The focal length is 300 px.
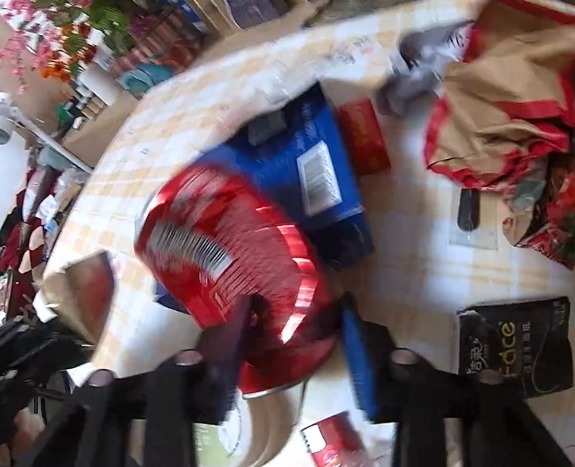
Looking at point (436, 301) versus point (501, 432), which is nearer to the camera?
point (501, 432)

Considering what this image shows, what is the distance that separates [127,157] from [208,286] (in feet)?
1.38

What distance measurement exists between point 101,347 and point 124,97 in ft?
3.23

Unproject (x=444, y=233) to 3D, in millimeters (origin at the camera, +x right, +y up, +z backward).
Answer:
(93, 0, -159)

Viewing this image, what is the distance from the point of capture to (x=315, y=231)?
0.13 m

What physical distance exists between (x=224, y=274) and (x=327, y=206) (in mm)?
55

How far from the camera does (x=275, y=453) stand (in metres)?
0.14

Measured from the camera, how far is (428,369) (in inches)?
2.74

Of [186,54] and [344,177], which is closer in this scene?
[344,177]

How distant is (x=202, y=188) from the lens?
0.12 m

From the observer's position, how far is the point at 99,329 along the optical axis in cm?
13.0

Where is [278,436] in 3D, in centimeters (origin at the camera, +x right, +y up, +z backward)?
(-0.6, -12.1, -14.7)

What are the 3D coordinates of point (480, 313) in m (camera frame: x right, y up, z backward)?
(0.091, -0.038, -0.115)

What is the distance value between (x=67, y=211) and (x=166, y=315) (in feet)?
3.18

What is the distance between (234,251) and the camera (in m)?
0.12

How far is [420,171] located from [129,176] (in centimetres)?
39.5

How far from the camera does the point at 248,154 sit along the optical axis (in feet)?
0.62

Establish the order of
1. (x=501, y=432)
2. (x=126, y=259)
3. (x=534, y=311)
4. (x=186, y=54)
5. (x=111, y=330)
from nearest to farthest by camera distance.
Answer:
(x=501, y=432)
(x=534, y=311)
(x=111, y=330)
(x=126, y=259)
(x=186, y=54)

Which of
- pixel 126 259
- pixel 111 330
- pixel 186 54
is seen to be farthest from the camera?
pixel 186 54

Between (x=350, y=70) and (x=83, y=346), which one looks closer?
(x=83, y=346)

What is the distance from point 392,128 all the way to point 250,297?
0.569ft

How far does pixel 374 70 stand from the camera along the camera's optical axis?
0.26 m

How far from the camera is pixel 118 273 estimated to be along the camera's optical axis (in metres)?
0.30
